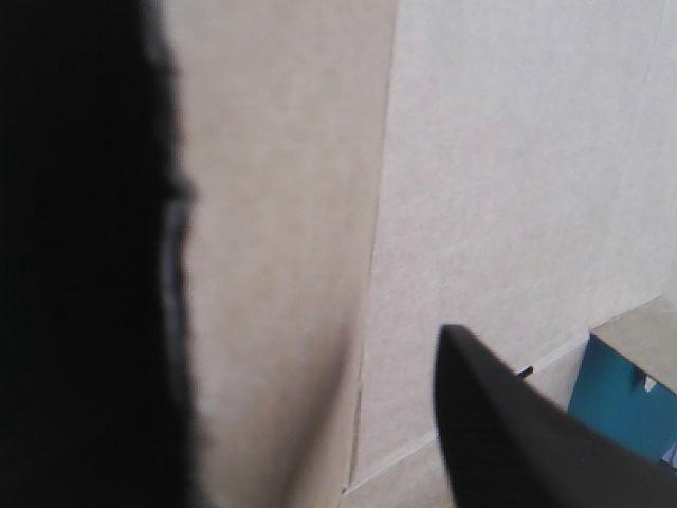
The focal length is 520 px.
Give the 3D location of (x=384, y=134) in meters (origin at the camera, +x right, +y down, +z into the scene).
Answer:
(0.013, -0.025, 0.140)

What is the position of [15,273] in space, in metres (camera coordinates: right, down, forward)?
(-0.052, 0.007, 0.087)

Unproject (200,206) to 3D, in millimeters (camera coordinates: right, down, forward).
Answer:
(-27, -4, 107)

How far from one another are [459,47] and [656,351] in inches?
9.40

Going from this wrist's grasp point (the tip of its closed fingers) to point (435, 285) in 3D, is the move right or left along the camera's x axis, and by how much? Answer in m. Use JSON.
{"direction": "right", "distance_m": 0.032}

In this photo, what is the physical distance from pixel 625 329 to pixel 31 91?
1.046ft

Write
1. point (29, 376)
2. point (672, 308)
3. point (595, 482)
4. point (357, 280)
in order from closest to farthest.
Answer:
point (595, 482) → point (29, 376) → point (357, 280) → point (672, 308)

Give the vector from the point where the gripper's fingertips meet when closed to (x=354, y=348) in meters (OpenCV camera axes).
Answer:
(0.004, 0.004, 0.033)

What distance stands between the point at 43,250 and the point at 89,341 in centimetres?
1.9

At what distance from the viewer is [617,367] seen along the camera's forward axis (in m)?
0.32

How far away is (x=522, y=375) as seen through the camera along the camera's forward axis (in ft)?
0.78

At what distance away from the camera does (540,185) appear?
206 millimetres

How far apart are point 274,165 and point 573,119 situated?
147 millimetres

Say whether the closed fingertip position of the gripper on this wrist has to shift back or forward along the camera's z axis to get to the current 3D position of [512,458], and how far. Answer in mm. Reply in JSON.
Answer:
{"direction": "back", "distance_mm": 46}

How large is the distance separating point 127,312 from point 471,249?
0.12 meters

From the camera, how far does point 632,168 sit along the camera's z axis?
26.6cm

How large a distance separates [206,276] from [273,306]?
23mm

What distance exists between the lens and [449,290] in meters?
0.18

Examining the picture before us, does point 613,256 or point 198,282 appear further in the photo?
point 613,256

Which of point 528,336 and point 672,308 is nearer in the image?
point 528,336

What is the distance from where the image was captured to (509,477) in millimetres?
76

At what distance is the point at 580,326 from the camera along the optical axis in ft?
0.89

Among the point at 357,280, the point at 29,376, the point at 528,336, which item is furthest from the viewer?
the point at 528,336

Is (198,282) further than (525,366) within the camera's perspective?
No

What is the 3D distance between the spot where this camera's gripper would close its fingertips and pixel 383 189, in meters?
0.05

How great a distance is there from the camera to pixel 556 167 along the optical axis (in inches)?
8.35

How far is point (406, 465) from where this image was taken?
0.615 feet
